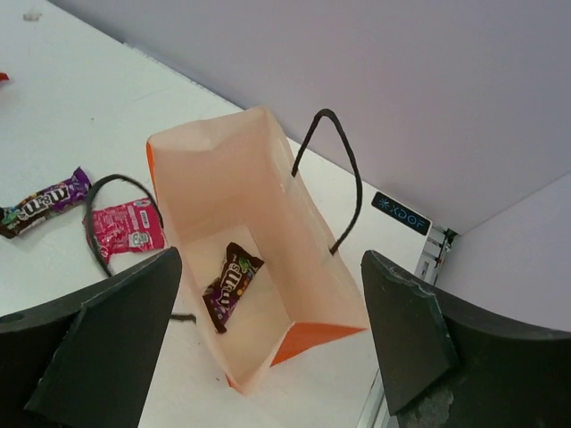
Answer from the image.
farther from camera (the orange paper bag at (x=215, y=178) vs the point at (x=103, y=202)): The point at (x=103, y=202)
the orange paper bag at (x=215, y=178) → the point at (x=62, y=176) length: 31 centimeters
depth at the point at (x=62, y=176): 53 centimeters
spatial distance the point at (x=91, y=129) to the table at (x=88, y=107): 5 centimeters
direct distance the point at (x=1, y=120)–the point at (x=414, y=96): 63 centimeters
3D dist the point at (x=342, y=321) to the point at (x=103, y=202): 43 centimeters
